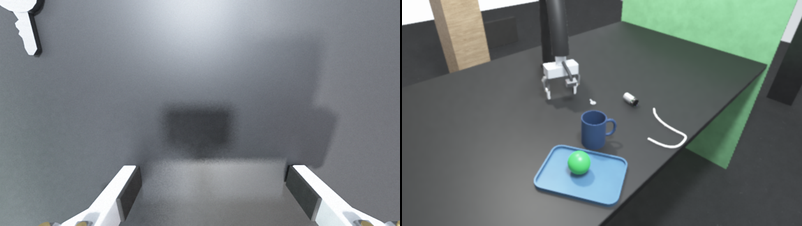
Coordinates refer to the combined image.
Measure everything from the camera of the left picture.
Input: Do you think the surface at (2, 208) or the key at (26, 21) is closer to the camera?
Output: key at (26, 21)
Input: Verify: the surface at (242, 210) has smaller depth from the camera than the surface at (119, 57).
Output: No.
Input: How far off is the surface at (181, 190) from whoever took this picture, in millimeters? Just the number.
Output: 108
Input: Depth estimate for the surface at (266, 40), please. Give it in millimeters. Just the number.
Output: 78
